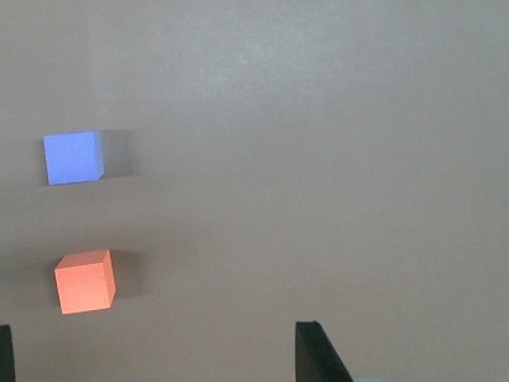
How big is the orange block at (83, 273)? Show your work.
True size ≈ 7.5 cm
Edge pixels: (81, 253), (89, 310)
Apparent size = √((89 - 81)² + (310 - 253)²) = 58 px
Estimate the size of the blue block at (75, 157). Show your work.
True size ≈ 6.8 cm
Edge pixels: (45, 160), (102, 155)
Apparent size = √((102 - 45)² + (160 - 155)²) = 57 px
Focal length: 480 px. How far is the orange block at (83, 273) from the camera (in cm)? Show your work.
Depth = focal length · true size / apparent size = 480 · 7.5 / 58 = 62.1 cm
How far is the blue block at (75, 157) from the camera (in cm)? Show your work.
Depth = focal length · true size / apparent size = 480 · 6.8 / 57 = 57.3 cm
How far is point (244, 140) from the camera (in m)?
0.64
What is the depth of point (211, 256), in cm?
66.2
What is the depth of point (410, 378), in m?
0.69
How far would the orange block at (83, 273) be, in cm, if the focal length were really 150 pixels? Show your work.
Depth = focal length · true size / apparent size = 150 · 7.5 / 58 = 19.4 cm
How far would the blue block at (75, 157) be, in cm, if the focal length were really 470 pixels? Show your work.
Depth = focal length · true size / apparent size = 470 · 6.8 / 57 = 56.1 cm
